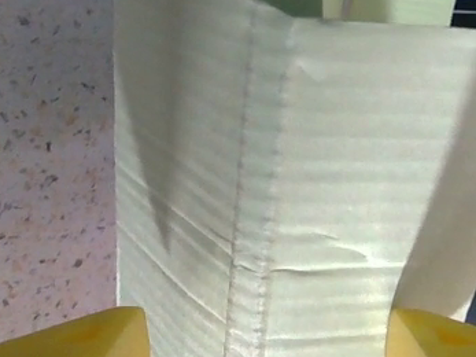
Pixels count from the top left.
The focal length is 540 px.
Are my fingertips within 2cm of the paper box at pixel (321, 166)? no
